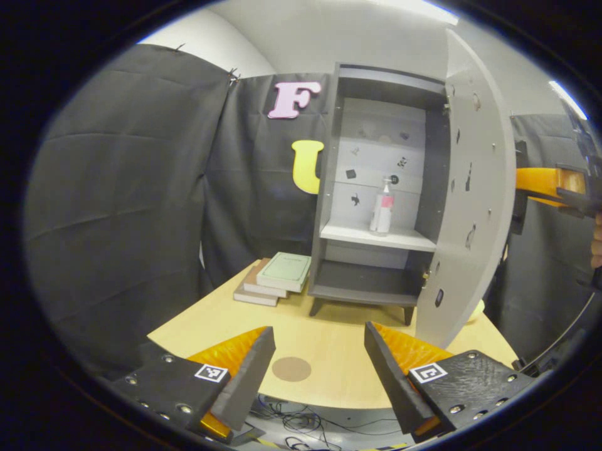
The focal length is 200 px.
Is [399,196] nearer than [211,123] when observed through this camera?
Yes

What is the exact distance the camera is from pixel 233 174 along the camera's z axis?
3.482 ft

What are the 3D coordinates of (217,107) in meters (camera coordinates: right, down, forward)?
(-0.554, -0.847, 0.981)

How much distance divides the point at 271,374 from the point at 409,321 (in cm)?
50.2

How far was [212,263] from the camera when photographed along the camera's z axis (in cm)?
116.7

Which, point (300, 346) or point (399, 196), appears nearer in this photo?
point (300, 346)

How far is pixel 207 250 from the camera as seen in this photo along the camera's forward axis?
3.775 ft

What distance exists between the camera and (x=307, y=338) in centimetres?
53.2

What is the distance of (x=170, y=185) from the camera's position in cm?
86.5

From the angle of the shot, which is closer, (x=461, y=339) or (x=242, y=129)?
(x=461, y=339)

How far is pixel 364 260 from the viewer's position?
2.706 ft

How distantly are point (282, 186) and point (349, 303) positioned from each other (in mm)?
721

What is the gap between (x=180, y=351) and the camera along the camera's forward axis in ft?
1.239

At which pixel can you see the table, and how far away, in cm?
(334,341), 52.0 cm

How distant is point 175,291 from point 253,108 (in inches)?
51.30

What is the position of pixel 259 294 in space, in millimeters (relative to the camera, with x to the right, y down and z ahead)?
(-165, 297, 718)

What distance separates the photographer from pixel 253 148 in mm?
1035

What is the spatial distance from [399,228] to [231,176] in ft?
3.015
